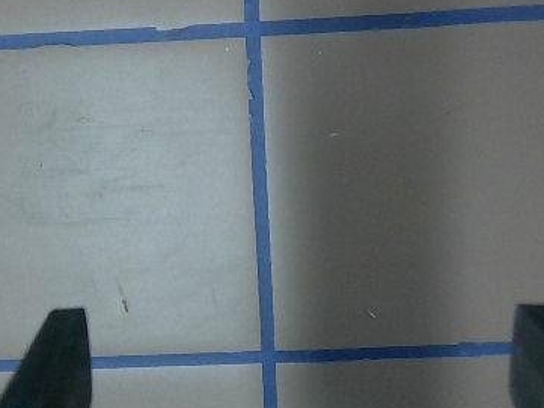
Input: Determine whether the spot at pixel (100, 399) is positioned farther from the camera than the spot at pixel (309, 77).
[1] No
[2] Yes
Output: 2
Input: what depth is the spot at pixel (131, 295) at
[1] 51.4 cm
[2] 168.5 cm
[3] 93.1 cm
Output: 1
Input: Give the depth of the spot at pixel (424, 54) relative to the camera.
[1] 69.6 cm
[2] 46.0 cm
[3] 30.4 cm
[4] 20.1 cm
Output: 2
